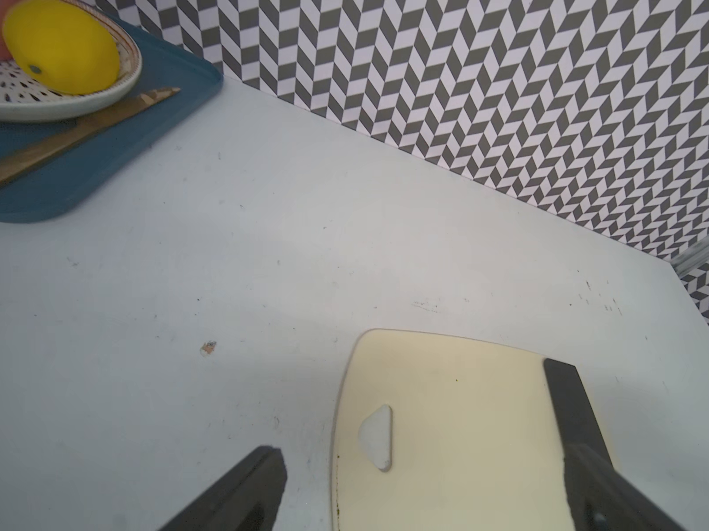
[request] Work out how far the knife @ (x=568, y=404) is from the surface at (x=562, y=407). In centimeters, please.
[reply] 1.2 centimeters
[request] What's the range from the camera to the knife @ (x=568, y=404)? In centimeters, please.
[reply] 30.4 centimeters
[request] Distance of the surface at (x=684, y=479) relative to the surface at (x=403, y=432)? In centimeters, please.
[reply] 36.1 centimeters
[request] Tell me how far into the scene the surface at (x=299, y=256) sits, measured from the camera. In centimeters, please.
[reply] 32.3 centimeters
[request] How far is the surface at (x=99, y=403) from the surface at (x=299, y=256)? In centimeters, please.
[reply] 17.9 centimeters
